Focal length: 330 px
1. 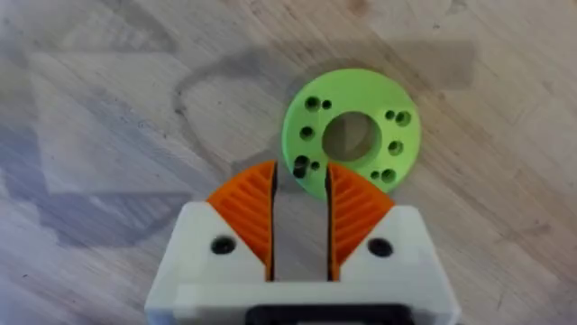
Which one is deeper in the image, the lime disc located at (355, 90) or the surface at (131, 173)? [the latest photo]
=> the surface at (131, 173)
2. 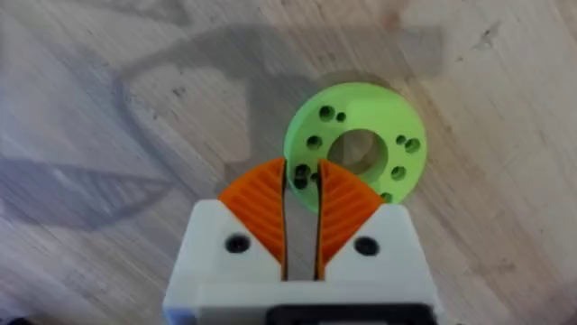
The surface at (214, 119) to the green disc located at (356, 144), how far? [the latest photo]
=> around 3.6 inches
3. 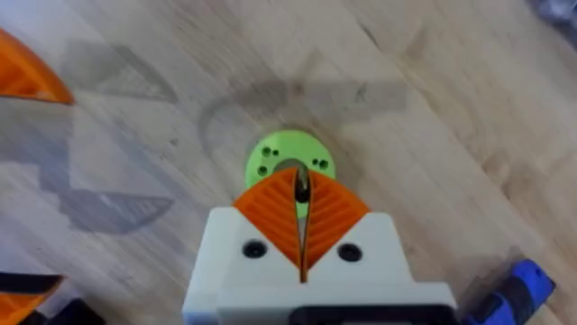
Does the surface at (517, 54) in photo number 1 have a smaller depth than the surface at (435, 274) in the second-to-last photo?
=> yes
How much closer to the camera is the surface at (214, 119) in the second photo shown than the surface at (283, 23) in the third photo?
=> 4.0 inches
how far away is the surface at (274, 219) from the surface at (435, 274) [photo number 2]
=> around 6.6 inches
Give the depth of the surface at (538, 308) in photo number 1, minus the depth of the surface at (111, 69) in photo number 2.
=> 3.0 inches
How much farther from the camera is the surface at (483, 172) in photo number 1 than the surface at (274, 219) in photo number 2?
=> 3.2 inches
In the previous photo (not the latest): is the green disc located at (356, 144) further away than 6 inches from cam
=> yes
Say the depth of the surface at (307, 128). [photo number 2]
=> around 7.5 inches
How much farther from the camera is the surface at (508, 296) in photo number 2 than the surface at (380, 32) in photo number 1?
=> 2.3 inches
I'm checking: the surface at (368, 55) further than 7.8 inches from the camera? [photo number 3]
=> yes
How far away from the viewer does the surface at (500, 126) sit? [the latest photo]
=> around 13.6 inches
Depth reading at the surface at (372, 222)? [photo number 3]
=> around 5.9 inches
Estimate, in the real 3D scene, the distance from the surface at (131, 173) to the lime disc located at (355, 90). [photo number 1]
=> around 6.4 inches
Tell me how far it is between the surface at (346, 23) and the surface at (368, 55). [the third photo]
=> around 1.4 inches
